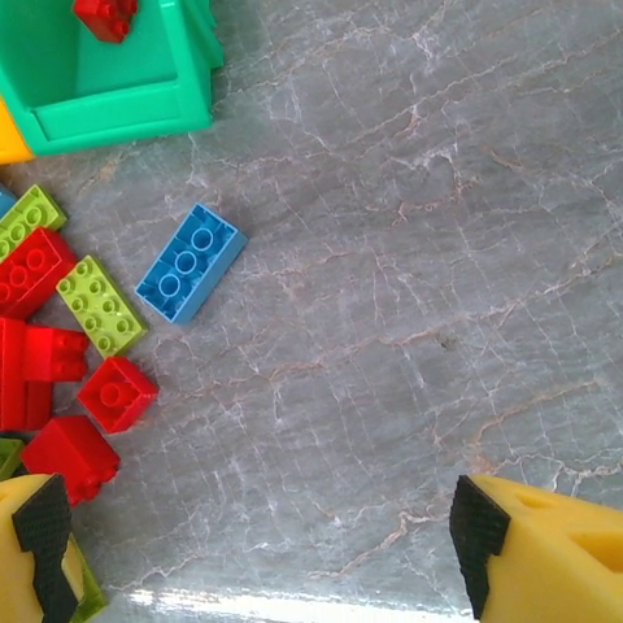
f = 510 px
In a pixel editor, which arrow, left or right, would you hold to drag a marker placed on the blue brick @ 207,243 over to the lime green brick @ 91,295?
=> left
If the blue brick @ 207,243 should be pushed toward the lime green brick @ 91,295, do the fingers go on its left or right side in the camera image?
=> right
